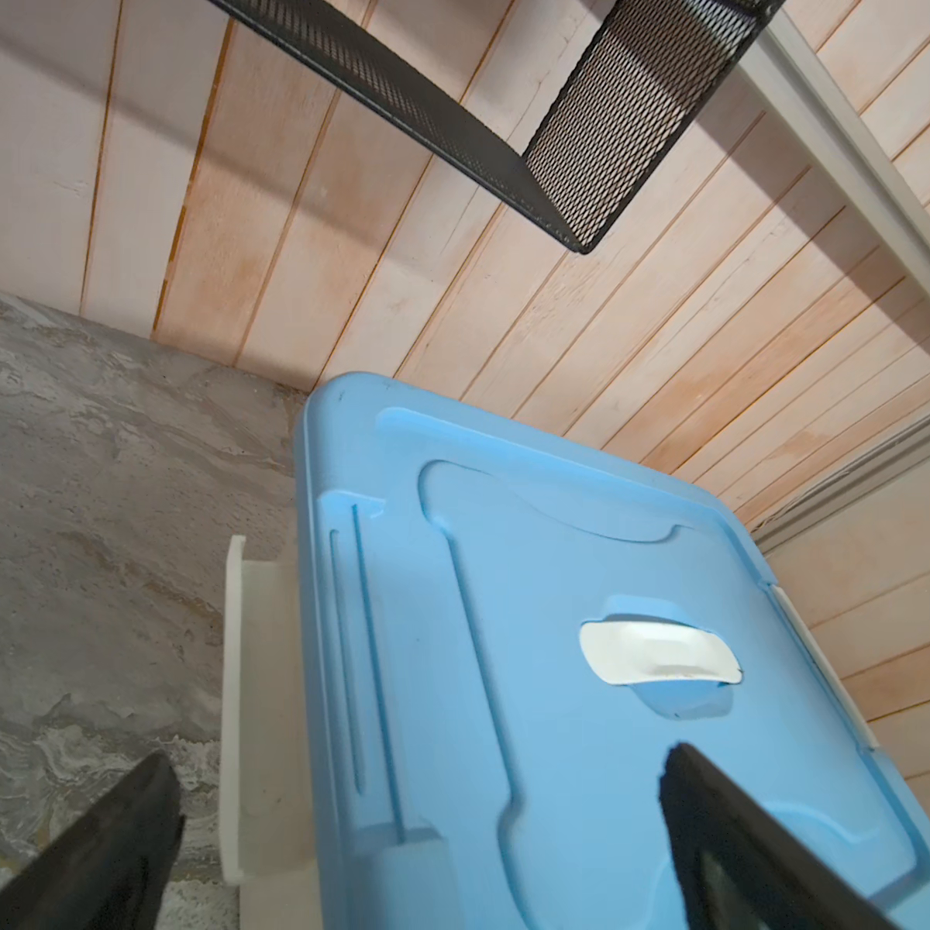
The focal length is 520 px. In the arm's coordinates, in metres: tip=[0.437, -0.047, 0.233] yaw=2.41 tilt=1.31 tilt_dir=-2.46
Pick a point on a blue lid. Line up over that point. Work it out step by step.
Blue lid: pixel (482, 537)
Going straight down, the gripper lands at: (303, 853)
Offset right in the picture ≈ 0.055 m
Offset up in the picture ≈ 0.105 m
Picture right, in the arm's axes = (cos(yaw), sin(yaw)) = (cos(2.41), sin(2.41)) = (-0.744, 0.668)
Picture up, in the arm's axes = (-sin(yaw), cos(yaw)) = (-0.668, -0.744)
Move = offset right * picture right + offset up * picture up = 0.055 * (-0.744, 0.668) + 0.105 * (-0.668, -0.744) = (-0.111, -0.041) m
New position = tip + move = (0.437, -0.047) + (-0.111, -0.041) = (0.326, -0.088) m
Length of the move = sqrt((-0.111)^2 + (-0.041)^2) = 0.118 m
Lined up already (within 0.02 m)? 0.118 >= 0.02, so no
